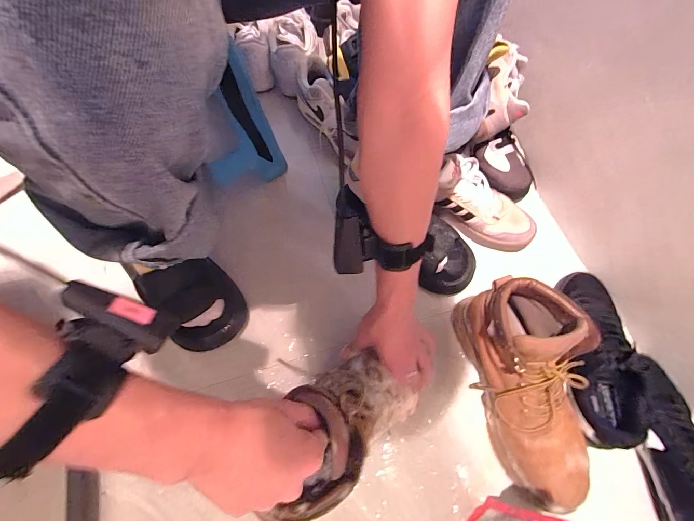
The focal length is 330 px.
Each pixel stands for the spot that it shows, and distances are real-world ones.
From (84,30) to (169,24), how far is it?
3.0cm

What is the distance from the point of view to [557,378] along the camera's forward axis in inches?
14.80

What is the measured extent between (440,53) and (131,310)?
0.937 ft

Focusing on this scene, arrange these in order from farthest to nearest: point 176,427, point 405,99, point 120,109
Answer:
point 405,99
point 176,427
point 120,109

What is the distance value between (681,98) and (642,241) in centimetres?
19.0

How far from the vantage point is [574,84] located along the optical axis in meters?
0.510

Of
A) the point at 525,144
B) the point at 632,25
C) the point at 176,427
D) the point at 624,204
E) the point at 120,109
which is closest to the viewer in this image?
the point at 120,109

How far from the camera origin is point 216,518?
0.447 metres

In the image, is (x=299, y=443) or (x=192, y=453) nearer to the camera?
(x=192, y=453)

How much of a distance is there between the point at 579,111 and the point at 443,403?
0.509 m

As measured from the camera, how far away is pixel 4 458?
0.173 m

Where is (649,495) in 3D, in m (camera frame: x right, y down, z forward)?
(0.396, 0.307, 0.426)

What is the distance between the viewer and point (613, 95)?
45.1 cm

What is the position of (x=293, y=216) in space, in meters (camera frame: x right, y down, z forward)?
(-0.102, -0.085, 0.642)

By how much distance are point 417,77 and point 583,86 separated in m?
0.440

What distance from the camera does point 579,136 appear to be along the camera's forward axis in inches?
20.40

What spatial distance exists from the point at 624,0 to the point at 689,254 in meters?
0.345

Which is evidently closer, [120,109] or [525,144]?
[120,109]

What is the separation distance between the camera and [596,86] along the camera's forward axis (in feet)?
1.560

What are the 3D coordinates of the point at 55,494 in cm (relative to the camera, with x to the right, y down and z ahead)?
(-33.2, 26.6, 39.7)

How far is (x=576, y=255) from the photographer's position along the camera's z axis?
56.8 centimetres

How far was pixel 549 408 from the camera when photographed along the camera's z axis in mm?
389

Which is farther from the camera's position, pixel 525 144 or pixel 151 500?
pixel 525 144
